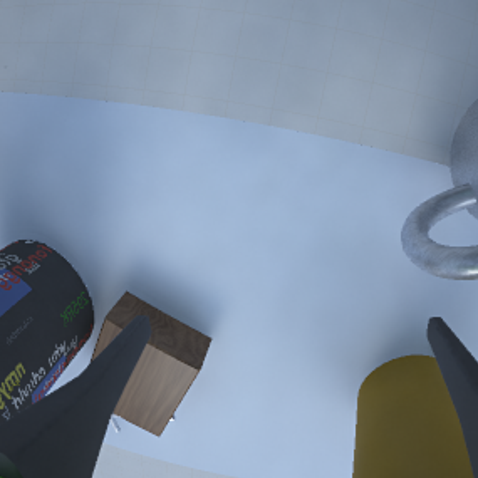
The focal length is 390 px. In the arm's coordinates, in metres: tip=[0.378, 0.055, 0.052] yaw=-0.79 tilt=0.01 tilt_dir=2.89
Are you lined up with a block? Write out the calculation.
Block: pixel (156, 366)
Spot straight below the gripper: (293, 260)
Error right in the image: about -0.067 m
Error up in the image: about -0.046 m
Image right, in the arm's axes = (cos(yaw), sin(yaw)) = (cos(-0.79), sin(-0.79)) = (0.704, -0.710)
Image up, in the arm's axes = (-sin(yaw), cos(yaw)) = (0.710, 0.704)
Move = error right * image right + error up * image up = -0.067 * (0.704, -0.710) + (-0.046) * (0.710, 0.704) = (-0.080, 0.015) m
Target = tip + move = (0.378, 0.055) + (-0.080, 0.015) = (0.298, 0.070) m
Distance to move = sqrt((-0.080)^2 + 0.015^2) = 0.081 m
Lined up (within 0.02 m)? 0.081 >= 0.02, so no
